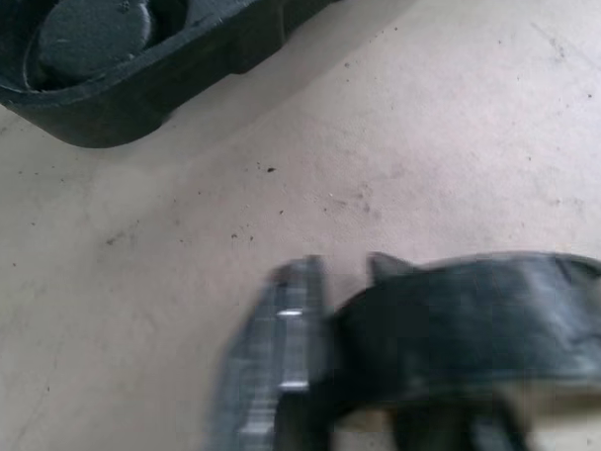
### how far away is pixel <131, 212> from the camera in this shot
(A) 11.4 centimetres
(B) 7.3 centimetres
(A)

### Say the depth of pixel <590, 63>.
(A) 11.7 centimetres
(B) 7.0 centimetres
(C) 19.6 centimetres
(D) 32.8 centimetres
(A)

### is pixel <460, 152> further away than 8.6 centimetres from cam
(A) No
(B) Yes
(B)

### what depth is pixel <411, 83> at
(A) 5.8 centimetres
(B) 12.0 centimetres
(B)

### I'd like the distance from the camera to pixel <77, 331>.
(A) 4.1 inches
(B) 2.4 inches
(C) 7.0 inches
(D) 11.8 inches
(A)

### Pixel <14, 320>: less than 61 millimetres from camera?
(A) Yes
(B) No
(B)

